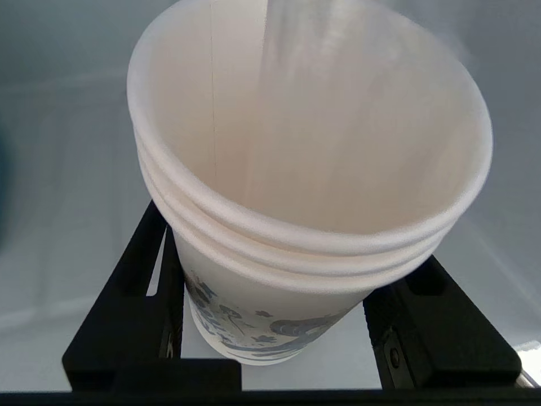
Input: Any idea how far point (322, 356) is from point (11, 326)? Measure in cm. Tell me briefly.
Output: Going straight from point (322, 356) to point (11, 326) covers 13.1cm.
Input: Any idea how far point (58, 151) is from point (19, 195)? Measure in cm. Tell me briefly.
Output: Going straight from point (58, 151) to point (19, 195) covers 3.6cm.
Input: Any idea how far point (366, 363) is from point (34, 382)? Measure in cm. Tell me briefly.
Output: Going straight from point (366, 363) to point (34, 382) covers 13.4cm.
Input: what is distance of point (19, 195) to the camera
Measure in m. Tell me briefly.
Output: The estimated depth of point (19, 195) from the camera is 0.184m.
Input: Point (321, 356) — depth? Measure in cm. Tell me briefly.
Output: The distance between the lens and point (321, 356) is 15.8cm.
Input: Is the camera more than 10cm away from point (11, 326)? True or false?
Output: True.
